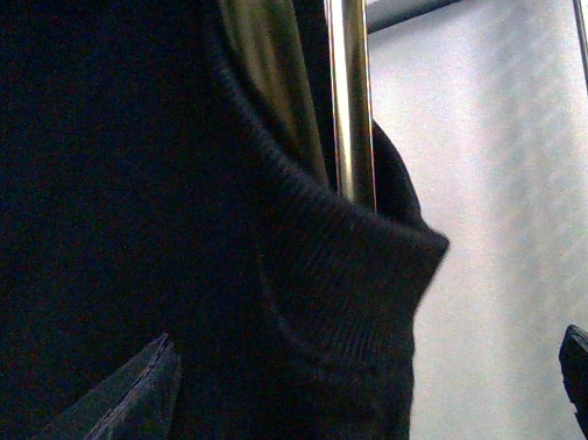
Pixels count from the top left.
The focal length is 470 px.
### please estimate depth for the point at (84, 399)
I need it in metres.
~0.077 metres.

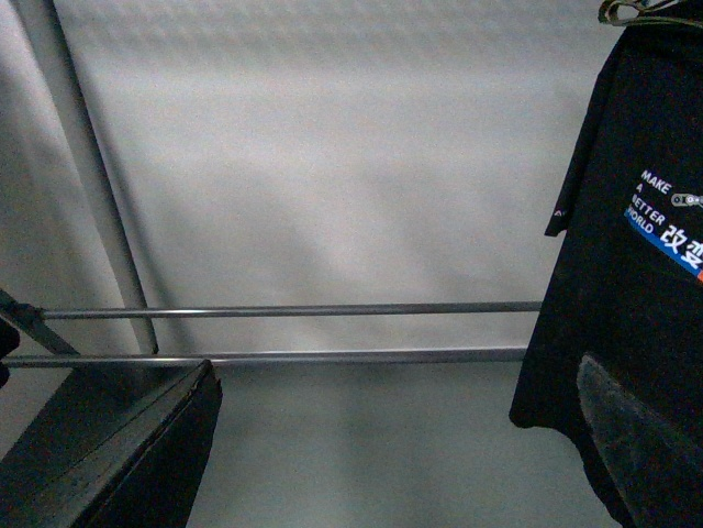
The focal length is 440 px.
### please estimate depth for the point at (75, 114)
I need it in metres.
~1.344 metres.

